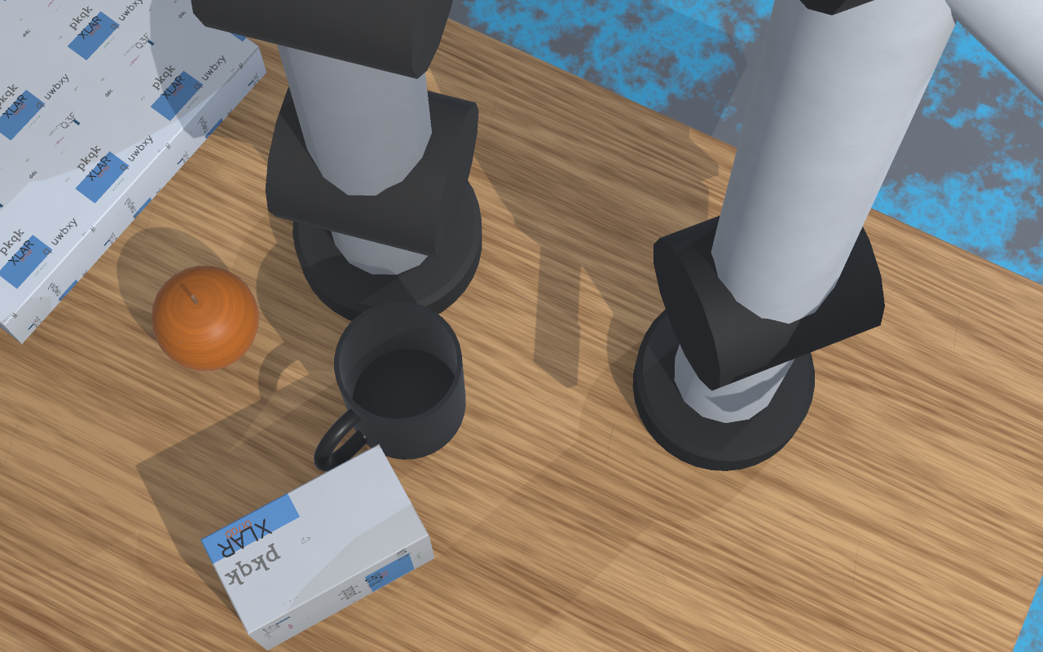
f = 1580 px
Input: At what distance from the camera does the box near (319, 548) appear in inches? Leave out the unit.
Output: 36.1
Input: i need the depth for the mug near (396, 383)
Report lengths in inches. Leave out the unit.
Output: 40.4
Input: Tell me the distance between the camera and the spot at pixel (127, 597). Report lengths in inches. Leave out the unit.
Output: 38.8
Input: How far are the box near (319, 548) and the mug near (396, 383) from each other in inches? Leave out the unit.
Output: 5.8
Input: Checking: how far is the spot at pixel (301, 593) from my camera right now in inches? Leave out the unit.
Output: 35.8
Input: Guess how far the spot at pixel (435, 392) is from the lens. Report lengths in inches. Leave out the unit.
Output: 40.4
